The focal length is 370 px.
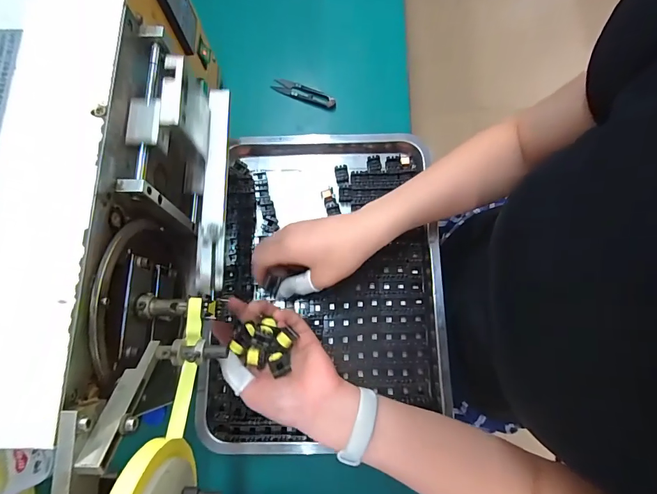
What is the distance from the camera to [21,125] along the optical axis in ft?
0.88

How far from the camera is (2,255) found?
0.804ft

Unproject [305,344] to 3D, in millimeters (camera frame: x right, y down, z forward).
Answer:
(-24, 99, 379)

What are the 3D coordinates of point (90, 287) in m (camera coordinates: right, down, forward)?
(-0.159, 0.027, 0.250)

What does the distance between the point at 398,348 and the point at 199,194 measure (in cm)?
29.2

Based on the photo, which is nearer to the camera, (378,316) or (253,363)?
(253,363)

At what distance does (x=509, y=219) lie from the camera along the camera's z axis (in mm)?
435

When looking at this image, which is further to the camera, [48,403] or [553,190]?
[553,190]

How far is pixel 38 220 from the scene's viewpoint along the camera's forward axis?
0.25m

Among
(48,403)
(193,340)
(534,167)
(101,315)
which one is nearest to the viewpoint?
(48,403)

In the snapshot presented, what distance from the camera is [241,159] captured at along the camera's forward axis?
51.3 centimetres

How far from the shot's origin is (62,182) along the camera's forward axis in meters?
0.26

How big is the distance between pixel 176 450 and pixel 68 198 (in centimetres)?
18.4

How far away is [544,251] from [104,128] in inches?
17.84

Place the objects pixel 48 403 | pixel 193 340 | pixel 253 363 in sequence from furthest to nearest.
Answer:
pixel 253 363 > pixel 193 340 > pixel 48 403

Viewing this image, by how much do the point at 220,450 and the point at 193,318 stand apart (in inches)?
8.04

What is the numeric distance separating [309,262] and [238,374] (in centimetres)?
12.7

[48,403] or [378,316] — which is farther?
[378,316]

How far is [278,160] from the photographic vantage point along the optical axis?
522 mm

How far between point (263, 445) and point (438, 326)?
0.24 meters

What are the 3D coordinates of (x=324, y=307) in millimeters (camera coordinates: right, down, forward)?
(-5, 75, 461)

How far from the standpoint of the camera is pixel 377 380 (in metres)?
0.44

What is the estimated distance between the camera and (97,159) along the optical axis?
261mm
